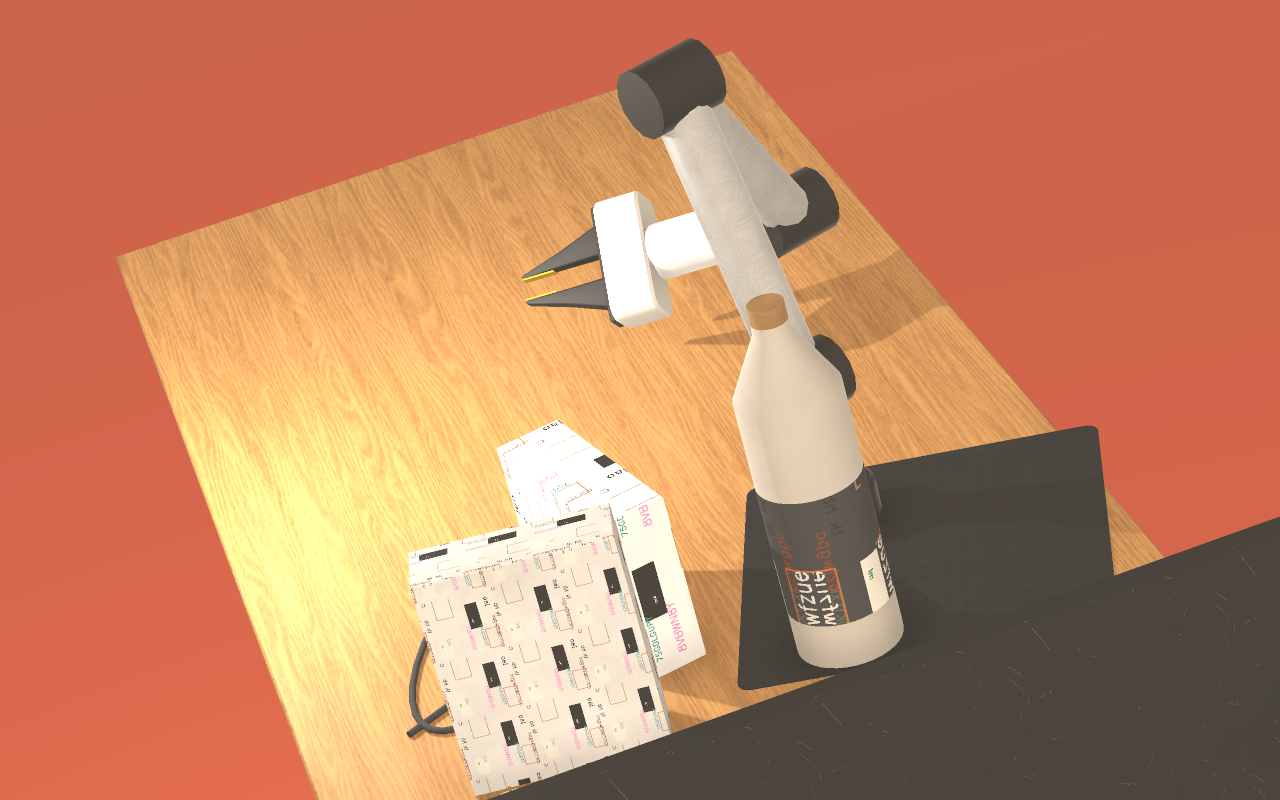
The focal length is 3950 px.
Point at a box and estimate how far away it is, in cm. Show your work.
Pixel: (539, 647)
Edges: (438, 676), (641, 619)
Size in the image = sqrt((641 - 438)^2 + (676 - 619)^2) = 211 px
Physical size: about 16.4 cm
Distance from the camera = focal length * physical size / size in the image = 3950 * 16.4 / 211 = 307.0 cm
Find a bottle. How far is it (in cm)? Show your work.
Pixel: (814, 495)
Edges: (756, 493), (863, 466)
Size in the image = sqrt((863 - 756)^2 + (493 - 466)^2) = 110 px
Physical size: about 8.6 cm
Distance from the camera = focal length * physical size / size in the image = 3950 * 8.6 / 110 = 308.8 cm
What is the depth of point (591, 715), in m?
3.091
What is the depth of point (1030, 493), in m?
3.319
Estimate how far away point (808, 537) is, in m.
3.095
